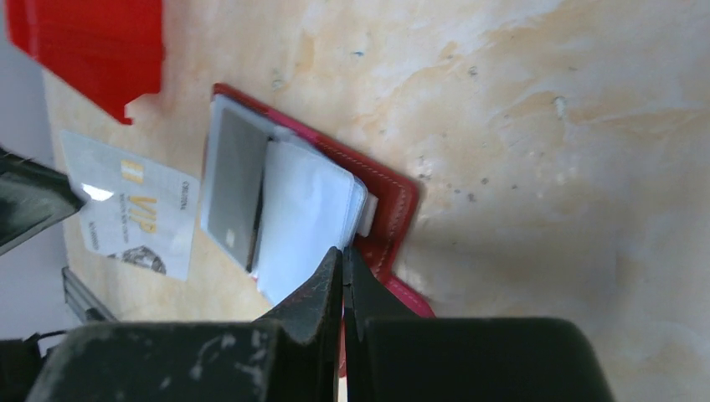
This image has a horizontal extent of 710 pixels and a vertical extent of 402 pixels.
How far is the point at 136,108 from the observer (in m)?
0.335

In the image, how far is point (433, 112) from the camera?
134mm

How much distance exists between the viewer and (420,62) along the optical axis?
0.135 m

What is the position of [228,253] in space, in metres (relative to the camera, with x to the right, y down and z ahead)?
(-0.081, 0.032, 0.231)

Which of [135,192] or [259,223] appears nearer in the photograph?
[135,192]

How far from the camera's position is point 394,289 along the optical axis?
15.4cm

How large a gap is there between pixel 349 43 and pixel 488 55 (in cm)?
6.4

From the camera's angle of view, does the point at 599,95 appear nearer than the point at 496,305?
Yes

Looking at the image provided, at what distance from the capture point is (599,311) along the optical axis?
0.106 meters

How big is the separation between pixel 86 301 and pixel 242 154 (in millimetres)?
581

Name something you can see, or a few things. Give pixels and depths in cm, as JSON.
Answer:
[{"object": "holder", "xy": [393, 201], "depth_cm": 14.5}]

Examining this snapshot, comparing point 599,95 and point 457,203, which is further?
point 457,203

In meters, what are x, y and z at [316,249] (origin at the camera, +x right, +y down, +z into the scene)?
(-0.018, 0.021, 0.166)

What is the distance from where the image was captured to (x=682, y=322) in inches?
3.68

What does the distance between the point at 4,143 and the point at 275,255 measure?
70.4 cm

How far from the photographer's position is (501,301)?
125mm

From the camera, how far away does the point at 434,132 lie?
0.134m

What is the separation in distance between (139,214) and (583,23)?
18.2 centimetres
